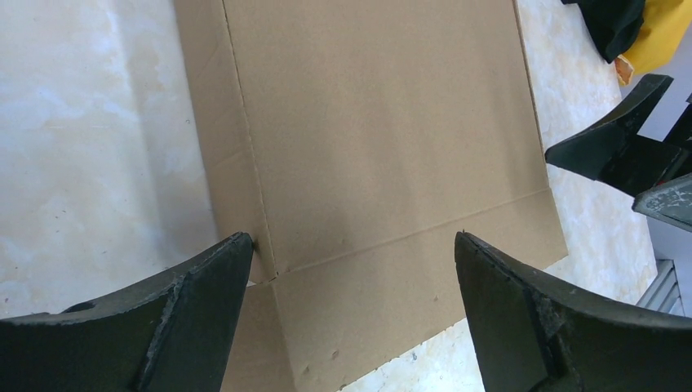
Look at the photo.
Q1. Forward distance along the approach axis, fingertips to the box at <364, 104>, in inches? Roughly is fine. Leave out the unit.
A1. 3

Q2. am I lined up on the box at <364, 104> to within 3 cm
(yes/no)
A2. Yes.

